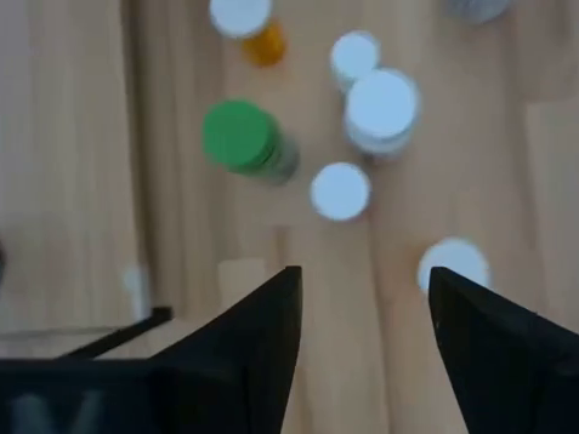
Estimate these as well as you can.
Would the white cap at pixel (340, 190) be too wide to fit between fingers spread 5 cm apart? Write 1 for yes and 0 for no.
Answer:
0
In the image, is the white cap at pixel (340, 190) down or up with respect to the small white bottle at pixel (356, 46)?
Answer:
Down.
